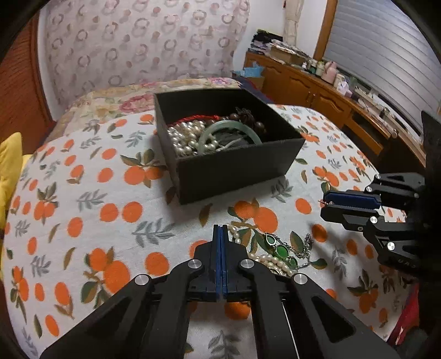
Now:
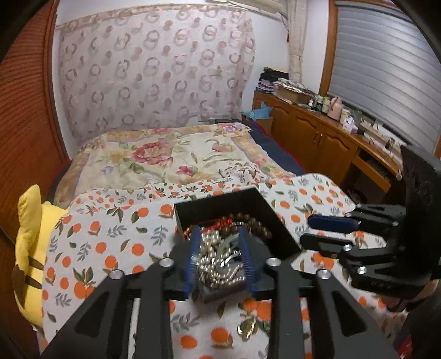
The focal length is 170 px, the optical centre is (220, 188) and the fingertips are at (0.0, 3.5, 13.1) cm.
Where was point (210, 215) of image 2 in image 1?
[196, 111]
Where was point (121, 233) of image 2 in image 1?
[94, 143]
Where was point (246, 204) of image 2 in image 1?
[235, 102]
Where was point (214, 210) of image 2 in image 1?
[200, 106]
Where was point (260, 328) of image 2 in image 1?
[261, 245]
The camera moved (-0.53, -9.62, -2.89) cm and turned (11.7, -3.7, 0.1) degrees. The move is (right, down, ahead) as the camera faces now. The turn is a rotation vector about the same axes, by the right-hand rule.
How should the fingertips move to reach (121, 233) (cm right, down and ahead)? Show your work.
Same point in image 1: (94, 143)
Lens distortion: too large to triangulate
Estimated depth ≈ 23.4 cm
Right of the camera ≈ -16.0 cm
Down from the camera ≈ 7.3 cm
From the fingertips = (right, down, depth) - fingertips = (-16.0, 7.3, 23.4) - (0.0, 3.5, 13.1) = (-16.0, 3.8, 10.3) cm
If I closed now, would that point be between the fingertips? no
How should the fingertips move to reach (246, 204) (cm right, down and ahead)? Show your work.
Same point in image 1: (235, 102)
Lens distortion: too large to triangulate
Estimated depth ≈ 27.1 cm
Right of the camera = (x - centre x) * depth / focal length = (246 - 220) * 27.1 / 170 = 4.1 cm
Down from the camera = (y - centre y) * depth / focal length = (204 - 188) * 27.1 / 170 = 2.6 cm
From the fingertips = (right, down, depth) - fingertips = (4.1, 2.6, 27.1) - (0.0, 3.5, 13.1) = (4.1, -0.9, 14.0) cm
If I closed now, would that point be between the fingertips? no
